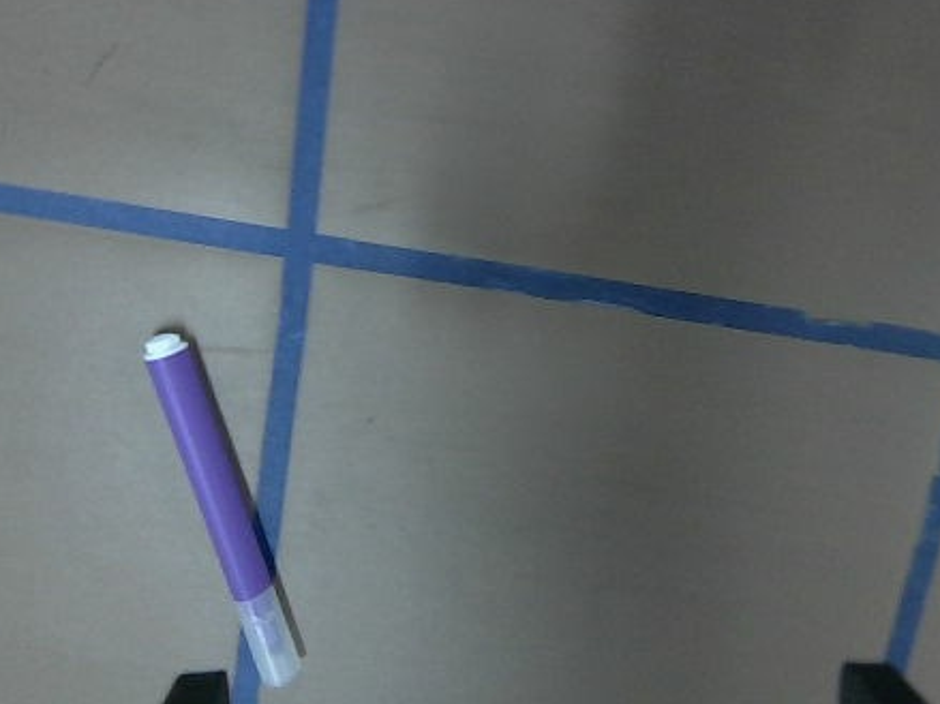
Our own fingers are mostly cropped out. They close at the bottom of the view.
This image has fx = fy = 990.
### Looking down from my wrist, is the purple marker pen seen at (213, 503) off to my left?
Yes

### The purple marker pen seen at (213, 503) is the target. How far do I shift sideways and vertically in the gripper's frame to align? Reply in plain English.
The in-plane displacement from the gripper axis to the purple marker pen seen at (213, 503) amounts to 0.097 meters left and 0.023 meters down.

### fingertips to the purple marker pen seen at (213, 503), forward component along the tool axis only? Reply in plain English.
Along where the gripper points, the separation between its tips and the purple marker pen seen at (213, 503) is 0.183 meters.

